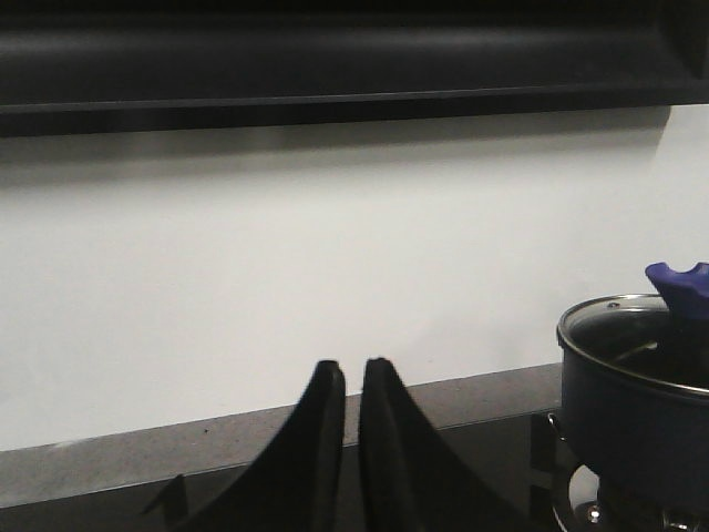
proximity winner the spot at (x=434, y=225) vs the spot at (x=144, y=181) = The spot at (x=144, y=181).
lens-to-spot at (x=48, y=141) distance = 48 cm.
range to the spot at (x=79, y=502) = 46 cm.
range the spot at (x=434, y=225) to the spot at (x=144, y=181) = 30 cm.
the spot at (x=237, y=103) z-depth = 44 cm.
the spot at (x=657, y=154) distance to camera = 63 cm.
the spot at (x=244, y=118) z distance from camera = 45 cm.
